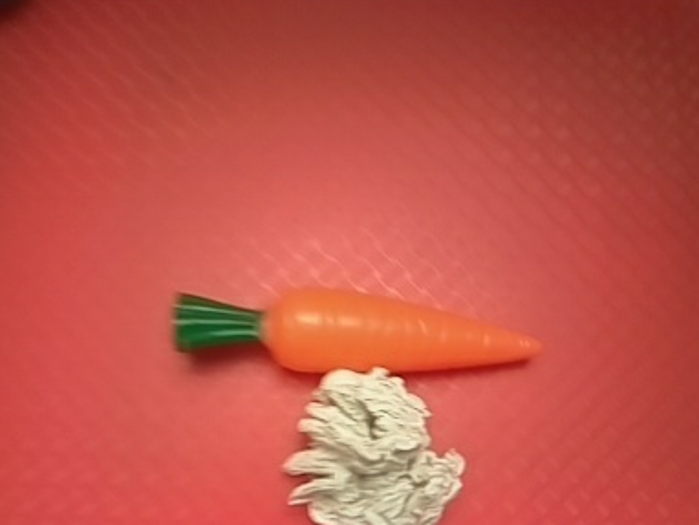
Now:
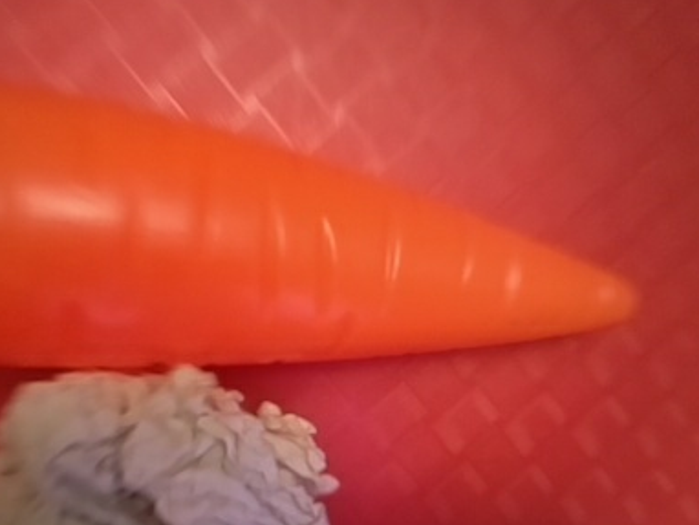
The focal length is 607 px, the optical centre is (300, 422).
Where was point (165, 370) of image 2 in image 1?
[372, 369]
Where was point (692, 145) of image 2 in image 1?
[569, 288]
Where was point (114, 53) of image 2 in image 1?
[345, 277]
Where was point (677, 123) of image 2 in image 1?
[561, 280]
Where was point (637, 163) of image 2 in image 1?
[544, 297]
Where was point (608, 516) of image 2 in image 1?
[558, 445]
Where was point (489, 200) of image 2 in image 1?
[483, 316]
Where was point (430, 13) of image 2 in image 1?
[453, 254]
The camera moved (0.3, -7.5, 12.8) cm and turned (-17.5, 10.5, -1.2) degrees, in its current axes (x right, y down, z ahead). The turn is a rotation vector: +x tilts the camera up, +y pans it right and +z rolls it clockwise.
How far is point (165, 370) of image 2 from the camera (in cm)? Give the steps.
In image 1: (372, 369)
Lens distortion: small
Without the rotation = (372, 369) rotated by (17.5, -10.5, 1.2) degrees = (264, 172)
Shift in y = 172 - 370 = -198 px
Pixels from centre = 172 - 422 = -250 px
Depth = (focal length · move down - pixels from centre · move ahead) / shift = (607 · (-7.5) - (-250) · 12.8) / (-198) = (-4552.5 - (-3200)) / (-198) = -1352.5 / (-198) = 6.8 cm
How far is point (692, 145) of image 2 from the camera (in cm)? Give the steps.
In image 1: (569, 288)
Lens distortion: too large to triangulate
Depth ≈ 8.8 cm
